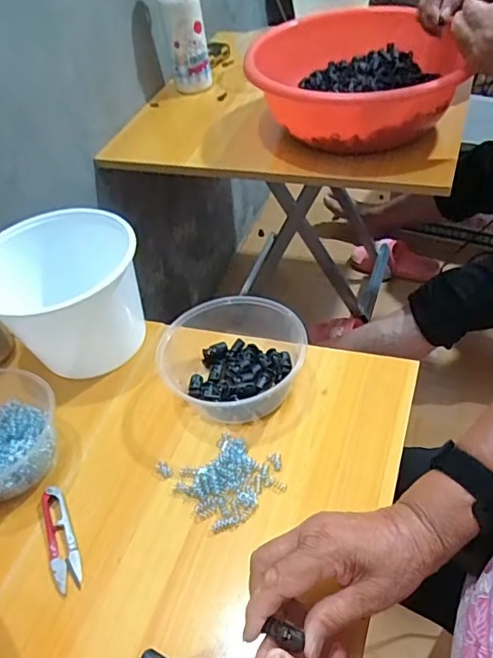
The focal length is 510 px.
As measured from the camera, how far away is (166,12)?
3.352 feet

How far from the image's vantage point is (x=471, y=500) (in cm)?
30.6

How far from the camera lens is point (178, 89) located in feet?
3.554

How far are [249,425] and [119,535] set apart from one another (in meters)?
0.157

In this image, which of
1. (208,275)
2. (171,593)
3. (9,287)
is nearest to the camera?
(171,593)

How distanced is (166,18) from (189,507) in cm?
91.3

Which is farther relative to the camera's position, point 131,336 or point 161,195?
point 161,195

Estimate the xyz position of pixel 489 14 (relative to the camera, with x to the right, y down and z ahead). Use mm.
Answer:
(312, -385, 715)

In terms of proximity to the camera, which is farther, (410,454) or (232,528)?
(410,454)

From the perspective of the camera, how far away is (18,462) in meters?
0.441

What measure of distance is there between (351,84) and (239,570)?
0.820 metres

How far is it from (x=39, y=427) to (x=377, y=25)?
2.789 ft

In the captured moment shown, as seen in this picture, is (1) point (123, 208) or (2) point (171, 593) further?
(1) point (123, 208)

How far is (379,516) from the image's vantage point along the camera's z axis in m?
0.315

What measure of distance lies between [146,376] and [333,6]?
83.6cm

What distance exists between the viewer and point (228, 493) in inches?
16.94

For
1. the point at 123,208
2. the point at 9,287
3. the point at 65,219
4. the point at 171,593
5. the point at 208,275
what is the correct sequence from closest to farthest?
1. the point at 171,593
2. the point at 9,287
3. the point at 65,219
4. the point at 123,208
5. the point at 208,275

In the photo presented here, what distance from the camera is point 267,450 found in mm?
467

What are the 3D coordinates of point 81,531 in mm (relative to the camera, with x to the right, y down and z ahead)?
(-146, 182, 431)

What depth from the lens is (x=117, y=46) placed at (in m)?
0.997

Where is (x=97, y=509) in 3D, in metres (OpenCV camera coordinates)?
(-0.136, 0.167, 0.447)

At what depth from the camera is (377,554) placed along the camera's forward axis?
0.954 feet

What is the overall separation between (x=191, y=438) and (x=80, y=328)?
0.182m
